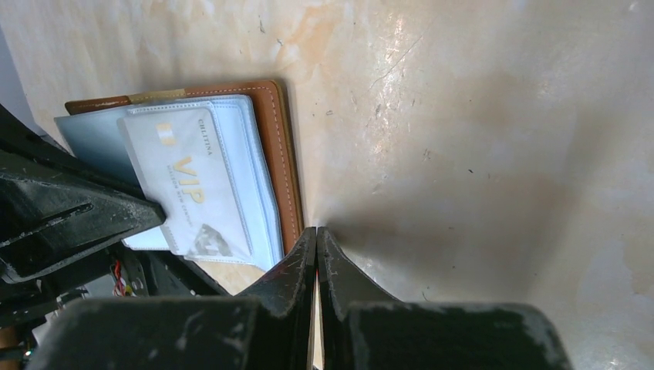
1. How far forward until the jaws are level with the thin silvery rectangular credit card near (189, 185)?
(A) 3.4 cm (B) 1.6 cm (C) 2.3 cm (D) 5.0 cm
(A)
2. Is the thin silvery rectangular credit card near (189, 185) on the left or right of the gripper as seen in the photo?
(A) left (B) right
(A)
